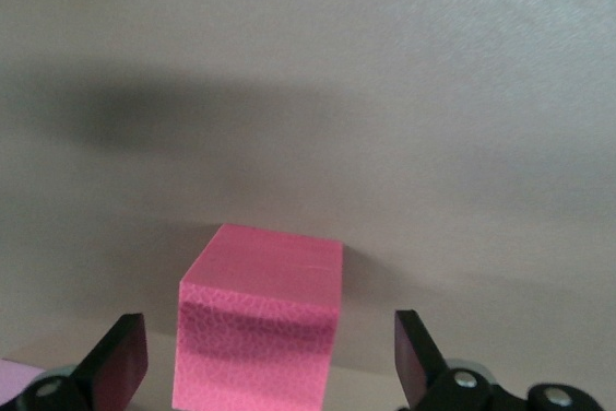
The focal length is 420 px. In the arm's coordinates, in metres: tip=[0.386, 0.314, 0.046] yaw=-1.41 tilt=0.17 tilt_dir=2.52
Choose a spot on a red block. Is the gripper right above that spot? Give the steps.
Red block: at (259, 331)
Going straight down, the gripper lands at: (271, 317)
Offset right in the image ≈ -0.003 m
Offset up in the image ≈ -0.002 m
Image right, in the arm's axes = (cos(yaw), sin(yaw)) = (cos(-1.41), sin(-1.41)) = (0.160, -0.987)
Image up, in the arm's axes = (-sin(yaw), cos(yaw)) = (0.987, 0.160)
Move = offset right · image right + offset up · image up = -0.003 · (0.160, -0.987) + (-0.002) · (0.987, 0.160) = (-0.002, 0.003) m
Goal = tip + move = (0.386, 0.314) + (-0.002, 0.003) = (0.384, 0.317) m
Length of the move = √((-0.002)² + 0.003²) = 0.004 m
Lined up (within 0.02 m)? 0.004 < 0.02, so yes
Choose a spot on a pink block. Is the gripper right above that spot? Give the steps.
Pink block: at (2, 380)
Going straight down, the gripper lands at: (271, 317)
Offset right in the image ≈ -0.165 m
Offset up in the image ≈ -0.080 m
Image right, in the arm's axes = (cos(yaw), sin(yaw)) = (cos(-1.41), sin(-1.41)) = (0.160, -0.987)
Image up, in the arm's axes = (-sin(yaw), cos(yaw)) = (0.987, 0.160)
Move = offset right · image right + offset up · image up = -0.165 · (0.160, -0.987) + (-0.080) · (0.987, 0.160) = (-0.105, 0.150) m
Goal = tip + move = (0.386, 0.314) + (-0.105, 0.150) = (0.281, 0.464) m
Length of the move = √((-0.105)² + 0.150²) = 0.183 m
Lined up (within 0.02 m)? 0.183 ≥ 0.02, so no
